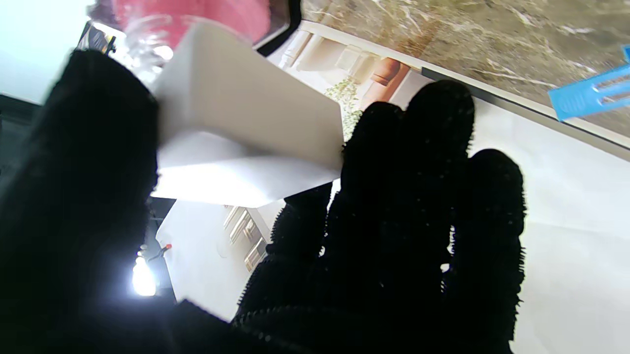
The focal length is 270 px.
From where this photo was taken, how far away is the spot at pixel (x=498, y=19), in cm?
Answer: Approximately 31.6cm.
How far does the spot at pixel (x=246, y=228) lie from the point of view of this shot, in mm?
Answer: Approximately 944mm.
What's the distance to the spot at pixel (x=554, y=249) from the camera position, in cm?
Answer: Approximately 44.5cm.
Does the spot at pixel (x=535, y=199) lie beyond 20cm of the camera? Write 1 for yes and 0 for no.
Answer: 1
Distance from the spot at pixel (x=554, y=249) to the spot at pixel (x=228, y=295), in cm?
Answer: Approximately 89.0cm.
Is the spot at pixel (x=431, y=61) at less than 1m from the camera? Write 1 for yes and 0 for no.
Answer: 1
